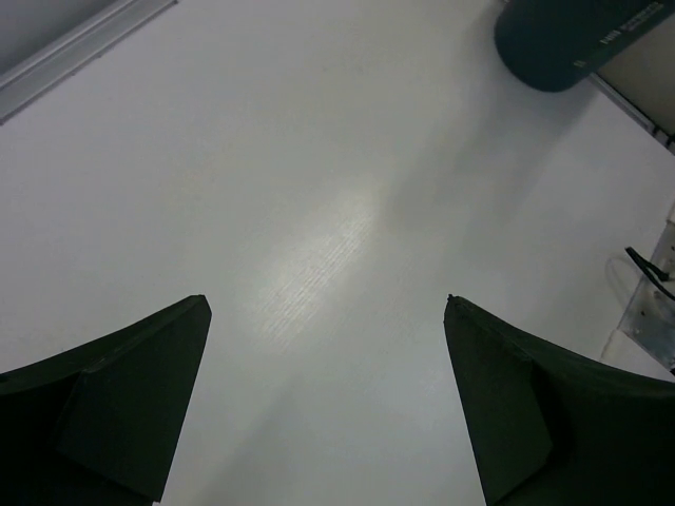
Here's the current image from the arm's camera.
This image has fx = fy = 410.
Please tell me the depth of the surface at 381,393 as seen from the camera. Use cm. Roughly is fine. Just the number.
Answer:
45
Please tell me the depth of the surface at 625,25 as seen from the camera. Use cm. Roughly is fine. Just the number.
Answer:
48
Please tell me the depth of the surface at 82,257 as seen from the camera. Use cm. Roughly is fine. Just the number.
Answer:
41
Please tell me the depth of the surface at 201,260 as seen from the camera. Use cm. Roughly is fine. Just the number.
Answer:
44
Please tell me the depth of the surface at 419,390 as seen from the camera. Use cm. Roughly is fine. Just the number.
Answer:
46
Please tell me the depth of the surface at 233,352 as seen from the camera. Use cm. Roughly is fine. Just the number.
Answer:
42
